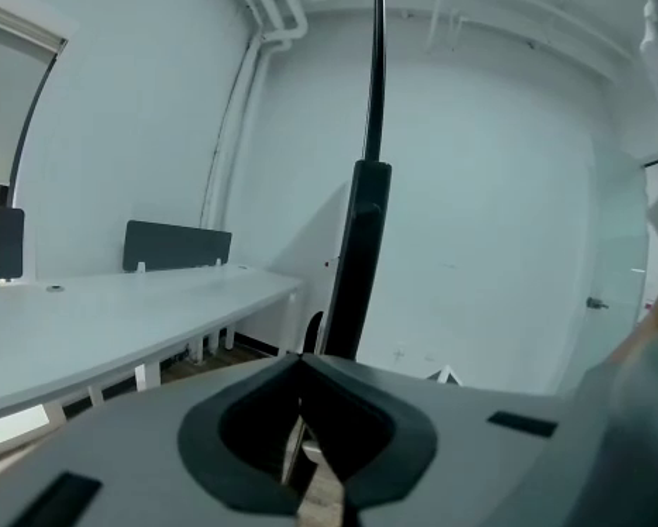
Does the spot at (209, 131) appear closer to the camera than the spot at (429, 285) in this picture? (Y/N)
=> Y
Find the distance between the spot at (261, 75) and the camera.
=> 1.32 meters
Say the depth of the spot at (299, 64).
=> 1.42 meters
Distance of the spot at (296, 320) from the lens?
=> 1.63 meters
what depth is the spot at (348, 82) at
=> 1.40 meters
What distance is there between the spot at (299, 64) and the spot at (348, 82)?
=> 0.51 meters
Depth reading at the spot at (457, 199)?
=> 1.42 meters
